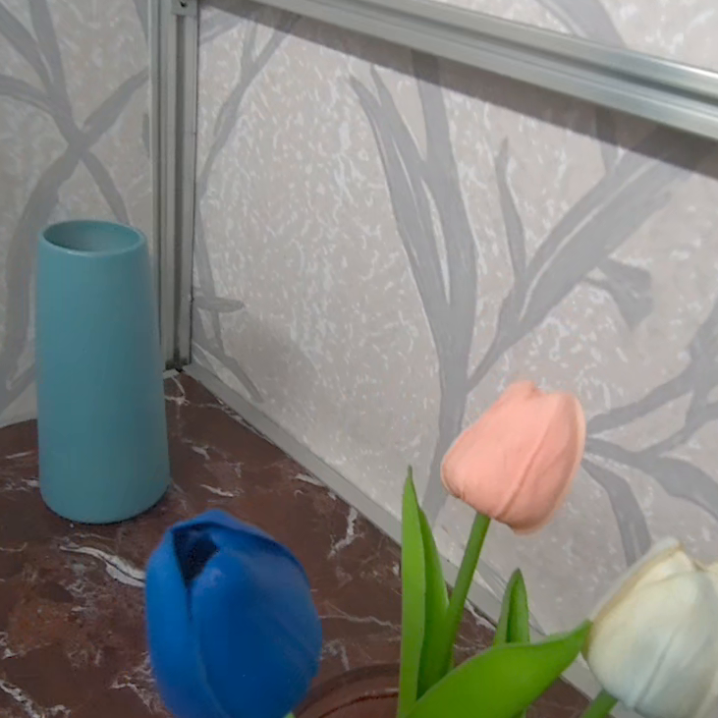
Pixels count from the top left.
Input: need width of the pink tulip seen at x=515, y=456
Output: 3.2 cm.
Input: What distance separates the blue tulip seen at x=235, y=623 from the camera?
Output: 12.5 cm.
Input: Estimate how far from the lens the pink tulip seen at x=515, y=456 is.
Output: 19.2 cm.
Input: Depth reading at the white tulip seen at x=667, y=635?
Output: 16.1 cm.
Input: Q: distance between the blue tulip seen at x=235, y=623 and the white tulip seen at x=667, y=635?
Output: 10.2 cm.
